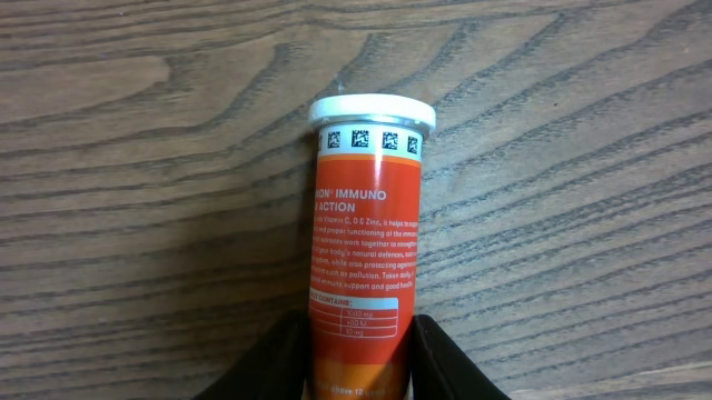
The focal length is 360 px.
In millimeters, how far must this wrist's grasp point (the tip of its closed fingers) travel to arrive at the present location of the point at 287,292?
28

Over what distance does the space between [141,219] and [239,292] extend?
39mm

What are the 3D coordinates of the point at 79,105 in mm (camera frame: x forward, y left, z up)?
(116, 91, 31)

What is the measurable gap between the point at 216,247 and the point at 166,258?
0.02m

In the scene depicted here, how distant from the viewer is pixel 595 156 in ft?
0.38

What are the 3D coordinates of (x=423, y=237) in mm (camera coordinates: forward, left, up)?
(114, -21, -11)

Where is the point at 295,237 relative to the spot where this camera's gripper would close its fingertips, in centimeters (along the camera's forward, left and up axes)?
(1.9, 1.9, 2.2)

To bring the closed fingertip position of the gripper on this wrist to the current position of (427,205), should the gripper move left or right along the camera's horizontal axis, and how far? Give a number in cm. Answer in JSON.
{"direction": "right", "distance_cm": 2.3}

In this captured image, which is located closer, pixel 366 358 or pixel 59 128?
pixel 366 358

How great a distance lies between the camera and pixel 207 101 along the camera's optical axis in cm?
11.7

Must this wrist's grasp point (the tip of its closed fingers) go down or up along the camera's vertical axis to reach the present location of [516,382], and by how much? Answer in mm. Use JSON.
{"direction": "down", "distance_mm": 23}

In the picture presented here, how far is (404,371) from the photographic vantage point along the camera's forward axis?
8.7cm

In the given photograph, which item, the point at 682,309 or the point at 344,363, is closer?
the point at 344,363

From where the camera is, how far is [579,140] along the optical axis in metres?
0.12

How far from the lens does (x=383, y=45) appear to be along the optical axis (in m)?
0.12

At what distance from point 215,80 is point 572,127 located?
0.386 feet

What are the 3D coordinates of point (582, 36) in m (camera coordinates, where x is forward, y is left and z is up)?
(0.120, -0.075, 0.055)

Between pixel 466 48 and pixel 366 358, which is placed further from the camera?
pixel 466 48

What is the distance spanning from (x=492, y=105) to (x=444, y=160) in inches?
0.96

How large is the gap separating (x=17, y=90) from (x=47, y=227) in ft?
0.15

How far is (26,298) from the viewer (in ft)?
0.37

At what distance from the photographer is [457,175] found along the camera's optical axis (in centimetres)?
11.6

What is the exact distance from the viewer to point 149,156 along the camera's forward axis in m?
0.12

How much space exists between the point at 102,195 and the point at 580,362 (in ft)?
0.53

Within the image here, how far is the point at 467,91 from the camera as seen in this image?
0.387 ft
